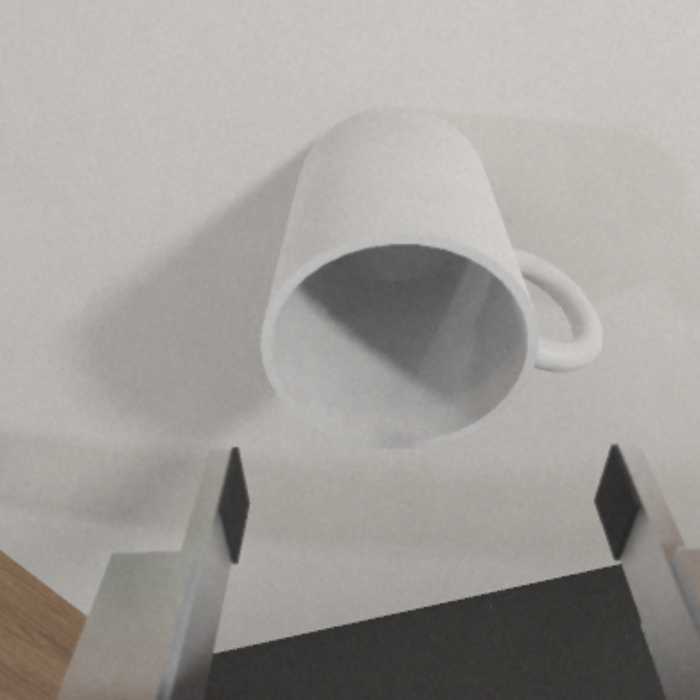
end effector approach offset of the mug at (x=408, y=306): 11.4 cm
